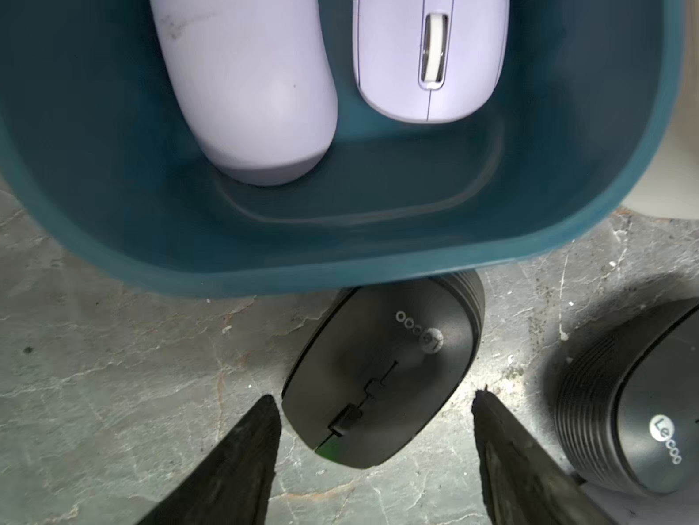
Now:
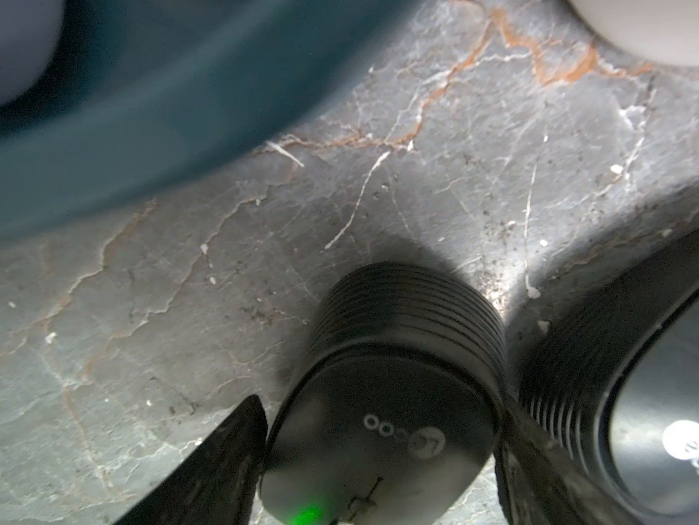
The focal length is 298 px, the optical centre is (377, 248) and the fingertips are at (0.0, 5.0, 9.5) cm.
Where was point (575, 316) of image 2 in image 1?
[589, 351]
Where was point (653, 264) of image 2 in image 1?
[634, 322]
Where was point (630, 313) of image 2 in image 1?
[624, 348]
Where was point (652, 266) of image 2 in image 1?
[634, 323]
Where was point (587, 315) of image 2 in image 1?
[597, 349]
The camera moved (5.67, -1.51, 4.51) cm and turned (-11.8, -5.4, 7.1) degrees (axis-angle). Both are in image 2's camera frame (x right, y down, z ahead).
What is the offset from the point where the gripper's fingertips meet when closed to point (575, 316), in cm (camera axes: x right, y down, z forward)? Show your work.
In image 1: (589, 351)
Lens distortion: small
Without the rotation = (589, 351) rotated by (11.8, 5.4, -7.1) degrees = (632, 262)
Parallax in x = 632 - 575 = 57 px
Pixels from centre = 632 - 377 = 255 px
Depth = (focal length * move right - pixels from centre * move ahead) / parallax = (298 * 5.67 - 255 * 4.51) / 57 = (1689.66 - 1150.05) / 57 = 539.61 / 57 = 9.5 cm
Right of the camera ~ 6.3 cm
Down from the camera ~ 2.0 cm
Offset = (right, down, depth) - fingertips = (6.3, 2.0, 9.5) - (0.0, 5.0, 9.5) = (6.3, -3.0, 0.0) cm
If I closed now, would that point be between the fingertips? no
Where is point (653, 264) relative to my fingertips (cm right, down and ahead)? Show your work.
In image 1: (634, 322)
Lens distortion: small, but non-square pixels can throw off triangulation
Depth by eye ~ 8.2 cm
Right of the camera = (x - centre x) * depth / focal length = (653 - 377) * 8.2 / 298 = 7.6 cm
Down from the camera = (y - centre y) * depth / focal length = (264 - 248) * 8.2 / 298 = 0.4 cm
Offset = (right, down, depth) - fingertips = (7.6, 0.4, 8.2) - (0.0, 5.0, 9.5) = (7.6, -4.6, -1.3) cm
If I closed now, would that point be between the fingertips? no
